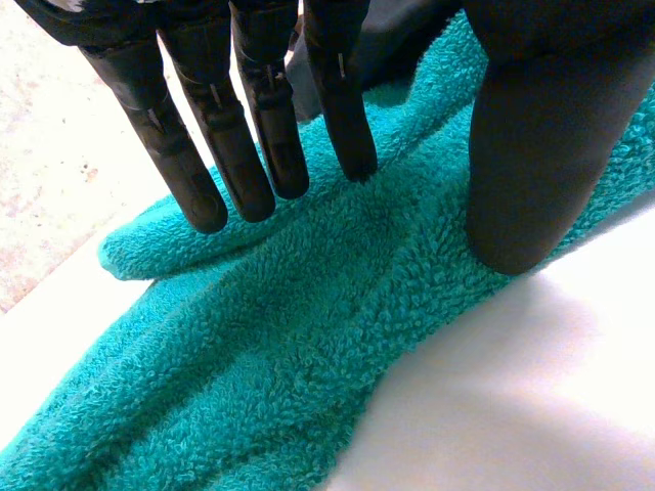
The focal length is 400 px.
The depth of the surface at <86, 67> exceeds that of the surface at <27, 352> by 278 mm.
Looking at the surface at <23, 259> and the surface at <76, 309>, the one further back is the surface at <23, 259>.
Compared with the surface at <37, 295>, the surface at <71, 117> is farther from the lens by 96 mm.
